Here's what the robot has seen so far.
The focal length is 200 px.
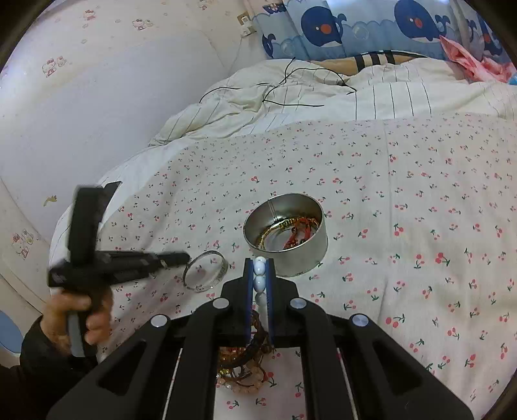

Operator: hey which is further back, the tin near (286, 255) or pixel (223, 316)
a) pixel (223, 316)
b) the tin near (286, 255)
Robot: b
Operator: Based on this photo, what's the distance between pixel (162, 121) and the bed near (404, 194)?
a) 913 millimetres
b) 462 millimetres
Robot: a
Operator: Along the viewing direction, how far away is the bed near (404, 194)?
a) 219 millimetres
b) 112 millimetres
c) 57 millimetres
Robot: a
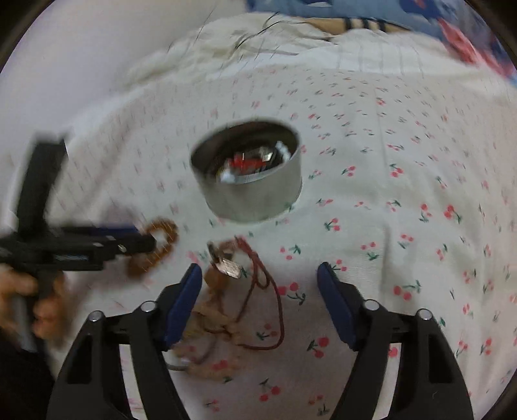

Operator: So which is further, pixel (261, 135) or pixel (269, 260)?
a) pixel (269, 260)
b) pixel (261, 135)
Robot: b
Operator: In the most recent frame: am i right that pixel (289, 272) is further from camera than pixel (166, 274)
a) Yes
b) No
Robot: b
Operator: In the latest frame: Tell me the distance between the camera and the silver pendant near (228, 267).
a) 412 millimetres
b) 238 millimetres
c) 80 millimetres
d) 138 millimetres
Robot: d
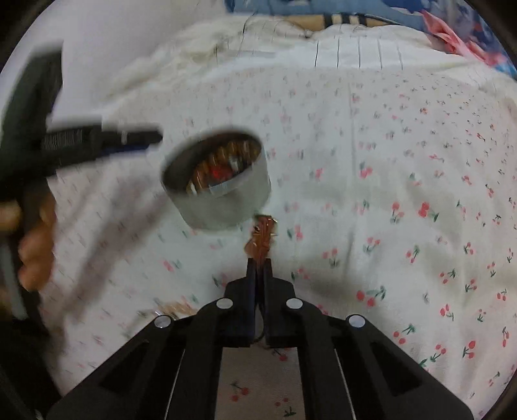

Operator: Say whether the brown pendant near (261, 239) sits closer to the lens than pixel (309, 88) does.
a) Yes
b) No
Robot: a
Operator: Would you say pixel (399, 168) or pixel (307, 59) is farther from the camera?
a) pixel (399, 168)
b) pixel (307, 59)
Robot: b
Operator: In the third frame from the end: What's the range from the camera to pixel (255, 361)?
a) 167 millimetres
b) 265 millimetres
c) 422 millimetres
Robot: a
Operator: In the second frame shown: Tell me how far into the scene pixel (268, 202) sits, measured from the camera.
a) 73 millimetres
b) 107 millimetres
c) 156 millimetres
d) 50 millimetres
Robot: c
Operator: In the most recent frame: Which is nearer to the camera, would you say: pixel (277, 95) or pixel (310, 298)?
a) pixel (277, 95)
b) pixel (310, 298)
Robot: b
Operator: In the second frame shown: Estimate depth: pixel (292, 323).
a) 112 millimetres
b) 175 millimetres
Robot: a
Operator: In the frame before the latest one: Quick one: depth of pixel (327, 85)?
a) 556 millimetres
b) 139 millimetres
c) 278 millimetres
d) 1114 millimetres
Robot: c
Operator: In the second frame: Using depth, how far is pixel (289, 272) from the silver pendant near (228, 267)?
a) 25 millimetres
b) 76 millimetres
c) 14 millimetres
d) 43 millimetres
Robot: d
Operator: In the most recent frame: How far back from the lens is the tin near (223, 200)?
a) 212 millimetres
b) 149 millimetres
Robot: b
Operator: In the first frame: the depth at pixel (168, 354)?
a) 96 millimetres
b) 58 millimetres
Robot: b
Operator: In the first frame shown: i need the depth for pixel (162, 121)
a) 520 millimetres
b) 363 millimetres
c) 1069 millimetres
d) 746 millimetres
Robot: d
